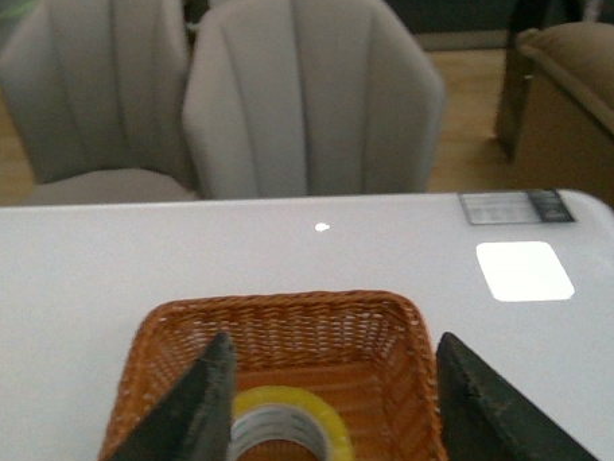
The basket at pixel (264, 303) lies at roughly forty-seven centimetres from the camera.
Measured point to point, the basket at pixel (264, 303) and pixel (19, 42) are one hundred four centimetres apart.
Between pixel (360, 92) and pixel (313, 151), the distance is fifteen centimetres.
